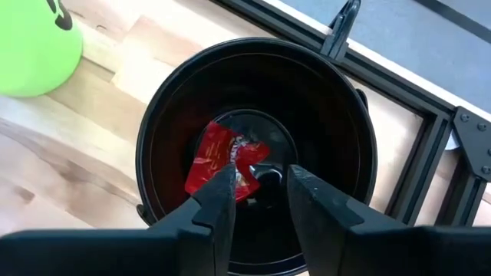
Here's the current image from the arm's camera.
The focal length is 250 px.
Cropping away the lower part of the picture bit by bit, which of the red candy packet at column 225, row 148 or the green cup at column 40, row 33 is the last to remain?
the green cup
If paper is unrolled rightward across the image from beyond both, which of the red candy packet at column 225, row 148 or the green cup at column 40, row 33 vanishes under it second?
the red candy packet
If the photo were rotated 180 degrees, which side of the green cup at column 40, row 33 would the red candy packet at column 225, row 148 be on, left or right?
left
